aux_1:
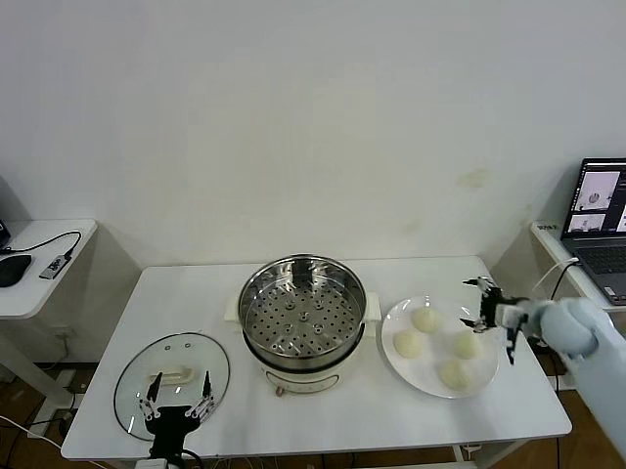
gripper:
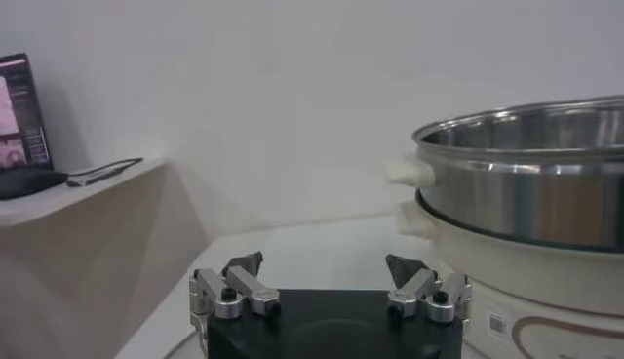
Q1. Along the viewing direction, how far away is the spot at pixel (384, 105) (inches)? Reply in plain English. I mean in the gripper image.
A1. In camera coordinates, the spot at pixel (384, 105) has a depth of 26.1 inches.

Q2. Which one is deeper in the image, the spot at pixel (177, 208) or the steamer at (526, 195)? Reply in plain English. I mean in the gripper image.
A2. Depth comparison of the steamer at (526, 195) and the spot at pixel (177, 208): the farther is the spot at pixel (177, 208).

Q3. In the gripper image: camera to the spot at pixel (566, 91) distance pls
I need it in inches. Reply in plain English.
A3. The distance from the camera to the spot at pixel (566, 91) is 24.1 inches.

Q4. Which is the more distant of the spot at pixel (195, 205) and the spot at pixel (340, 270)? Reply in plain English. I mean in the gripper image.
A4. Between the spot at pixel (195, 205) and the spot at pixel (340, 270), the greater distance from the camera belongs to the spot at pixel (195, 205).

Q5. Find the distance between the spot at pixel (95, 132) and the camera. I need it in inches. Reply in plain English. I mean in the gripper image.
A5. From the lens, the spot at pixel (95, 132) is about 29.1 inches away.

